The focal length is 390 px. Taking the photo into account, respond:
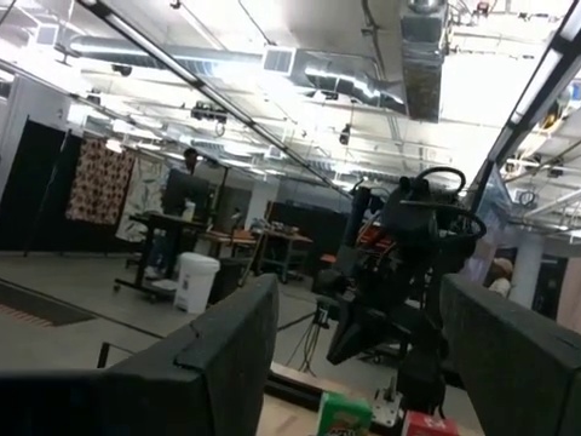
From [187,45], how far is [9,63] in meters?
2.321

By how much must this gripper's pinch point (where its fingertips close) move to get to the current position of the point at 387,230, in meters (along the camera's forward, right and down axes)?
(0.332, 0.092, -0.006)

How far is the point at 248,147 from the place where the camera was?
5.584 m

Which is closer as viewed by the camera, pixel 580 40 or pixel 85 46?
pixel 580 40

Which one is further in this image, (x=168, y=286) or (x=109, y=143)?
(x=109, y=143)

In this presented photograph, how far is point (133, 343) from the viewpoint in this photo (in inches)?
126.05

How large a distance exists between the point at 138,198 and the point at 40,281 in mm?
1847

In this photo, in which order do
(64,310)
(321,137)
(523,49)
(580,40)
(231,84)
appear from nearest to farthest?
(580,40)
(523,49)
(64,310)
(231,84)
(321,137)

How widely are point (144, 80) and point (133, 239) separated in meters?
2.263

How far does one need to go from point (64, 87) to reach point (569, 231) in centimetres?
661.6

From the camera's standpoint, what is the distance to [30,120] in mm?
4903

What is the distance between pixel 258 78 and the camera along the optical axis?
403.6 cm

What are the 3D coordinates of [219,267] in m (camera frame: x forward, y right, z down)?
(4.477, -0.781, 0.549)

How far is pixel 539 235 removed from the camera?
476.7 centimetres

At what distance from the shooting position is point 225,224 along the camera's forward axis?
5.499m

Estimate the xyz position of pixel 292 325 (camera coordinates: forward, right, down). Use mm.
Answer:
(4507, 30, 1229)

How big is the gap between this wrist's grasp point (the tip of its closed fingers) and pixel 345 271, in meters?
0.361

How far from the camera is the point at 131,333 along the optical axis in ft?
11.135

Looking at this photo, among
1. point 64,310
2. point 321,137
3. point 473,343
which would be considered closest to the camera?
point 473,343

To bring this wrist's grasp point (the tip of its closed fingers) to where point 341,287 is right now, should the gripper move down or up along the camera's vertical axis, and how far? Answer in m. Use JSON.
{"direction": "down", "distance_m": 0.072}

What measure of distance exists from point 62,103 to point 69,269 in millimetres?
2108

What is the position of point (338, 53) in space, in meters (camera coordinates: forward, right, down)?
(3.758, 0.467, -1.581)

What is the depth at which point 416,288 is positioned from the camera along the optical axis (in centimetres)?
47.8

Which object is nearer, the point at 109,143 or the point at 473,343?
the point at 473,343

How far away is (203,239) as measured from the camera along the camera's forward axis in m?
5.067

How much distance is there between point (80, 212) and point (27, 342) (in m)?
2.902

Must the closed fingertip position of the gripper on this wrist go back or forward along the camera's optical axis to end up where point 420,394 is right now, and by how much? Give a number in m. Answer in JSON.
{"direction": "forward", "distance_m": 0.610}
